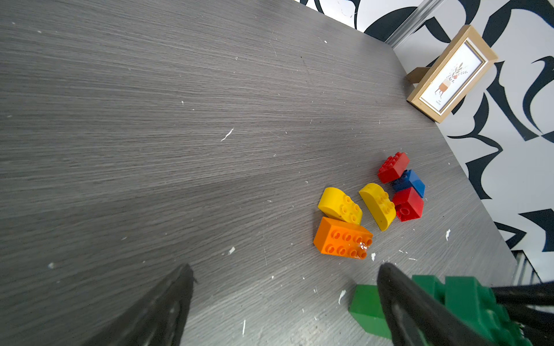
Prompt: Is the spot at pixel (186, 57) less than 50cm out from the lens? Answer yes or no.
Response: Yes

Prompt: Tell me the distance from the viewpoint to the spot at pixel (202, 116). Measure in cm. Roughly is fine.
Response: About 22cm

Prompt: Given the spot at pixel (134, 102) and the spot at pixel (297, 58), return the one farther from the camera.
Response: The spot at pixel (297, 58)

